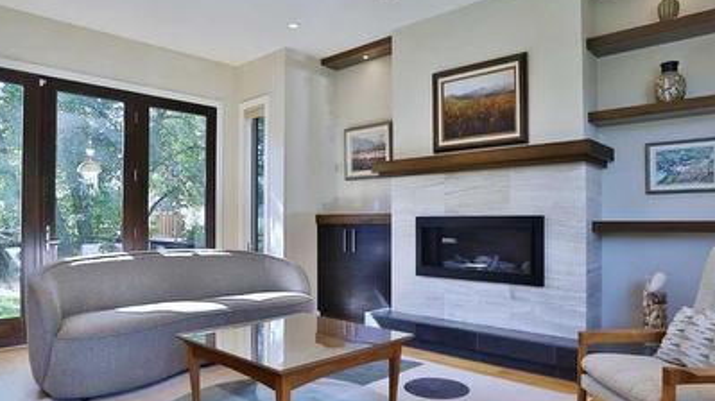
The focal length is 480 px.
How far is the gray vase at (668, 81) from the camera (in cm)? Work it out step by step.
Edge pixels: (670, 60), (670, 102)
True span ≈ 29.4 cm
Apparent span = 102 - 60 = 42 px
Distance = focal length · true span / apparent span = 480 · 29.4 / 42 = 336.0 cm
